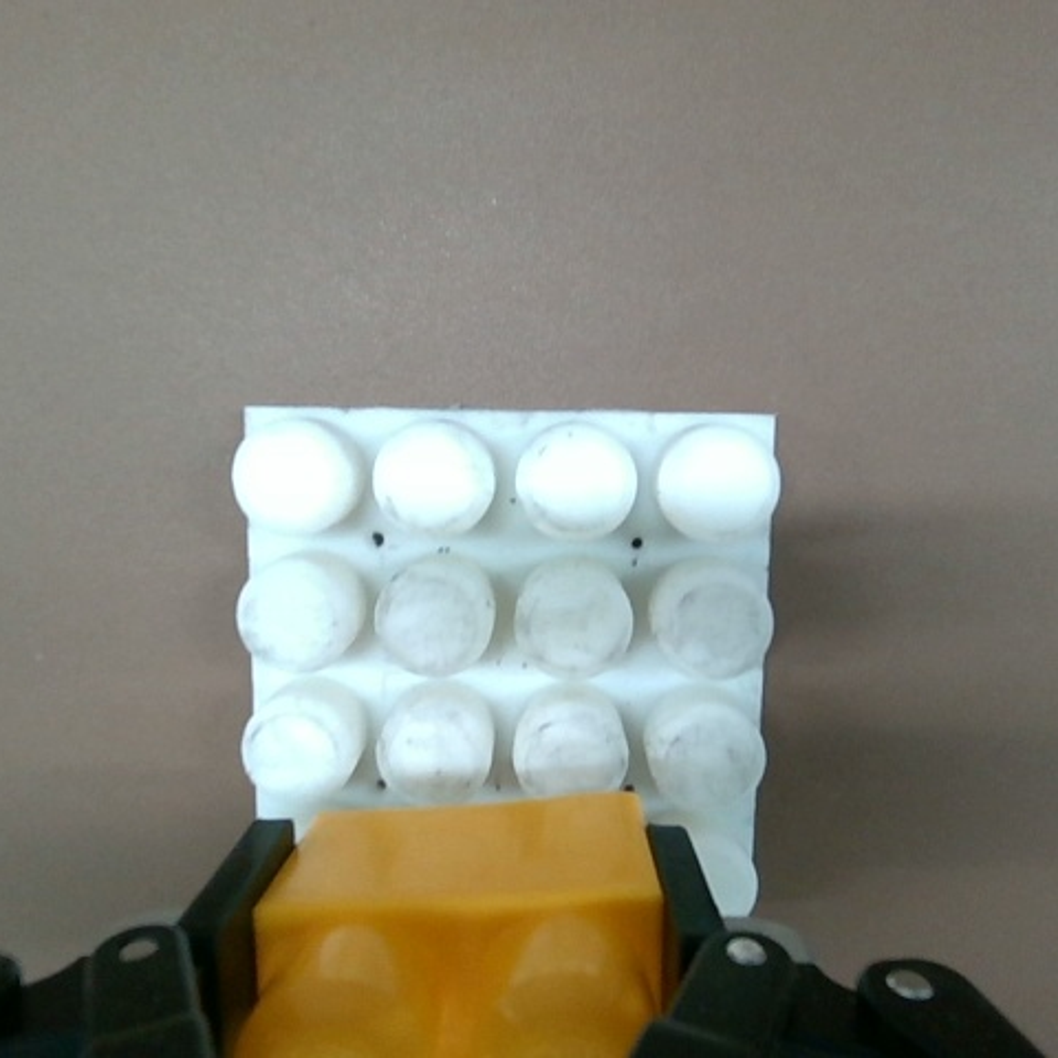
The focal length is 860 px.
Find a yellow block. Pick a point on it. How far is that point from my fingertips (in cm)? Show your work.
Where the fingertips would meet: at (469, 862), depth ≈ 16.4 cm
Yellow block: at (479, 931), depth ≈ 12.5 cm
Ahead = object depth − fingertip depth = 12.5 − 16.4 = -3.9 cm
Right of the fingertips ≈ 0.4 cm
Down from the fingertips ≈ -0.4 cm
Distance = √(ahead² + right² + down²) = √((-3.9)² + 0.4² + (-0.4)²) = 3.9 cm
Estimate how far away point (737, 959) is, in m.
0.11
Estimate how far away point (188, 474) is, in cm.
21.5
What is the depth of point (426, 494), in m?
0.19
